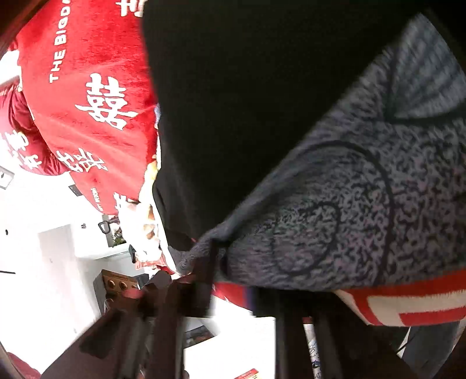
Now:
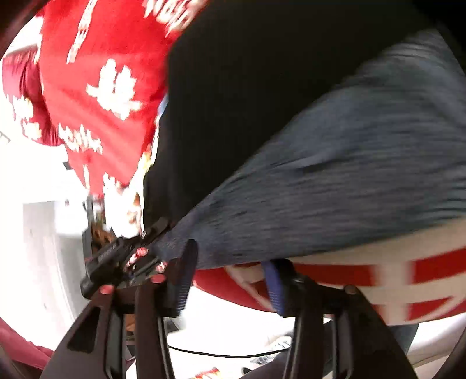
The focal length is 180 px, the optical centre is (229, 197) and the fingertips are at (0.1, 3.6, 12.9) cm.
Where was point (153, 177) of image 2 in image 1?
[164, 187]
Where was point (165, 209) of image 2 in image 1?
[182, 222]
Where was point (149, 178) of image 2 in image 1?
[159, 188]
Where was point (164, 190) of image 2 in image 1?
[175, 197]
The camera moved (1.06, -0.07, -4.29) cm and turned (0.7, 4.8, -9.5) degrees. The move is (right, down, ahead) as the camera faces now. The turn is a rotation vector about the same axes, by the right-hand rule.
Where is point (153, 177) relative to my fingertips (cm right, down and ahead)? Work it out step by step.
In image 1: (164, 187)
Lens distortion: small
Corrected for the turn = (164, 187) rotated by (-0.7, -4.8, 9.5) degrees = (149, 177)
Disparity in x = 149 − 153 = -4 px, too small to triangulate
Depth by eye ≈ 28.8 cm
Right of the camera ≈ -13.0 cm
Down from the camera ≈ -3.4 cm
Offset = (right, down, depth) − fingertips = (-13.0, -3.4, 28.8) − (0.1, 3.6, 12.9) = (-13.1, -7.0, 15.9) cm
Between the fingers? no
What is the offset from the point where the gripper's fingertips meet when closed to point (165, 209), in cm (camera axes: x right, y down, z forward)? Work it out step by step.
In image 1: (182, 222)
Lens distortion: small
Corrected for the turn = (182, 222) rotated by (-0.7, -4.8, 9.5) degrees = (162, 215)
Disparity in y = 215 − 209 = 6 px, too small to triangulate
Depth by eye ≈ 24.9 cm
Right of the camera ≈ -9.3 cm
Down from the camera ≈ 1.7 cm
Offset = (right, down, depth) − fingertips = (-9.3, 1.7, 24.9) − (0.1, 3.6, 12.9) = (-9.4, -1.9, 12.0) cm
Between the fingers? no
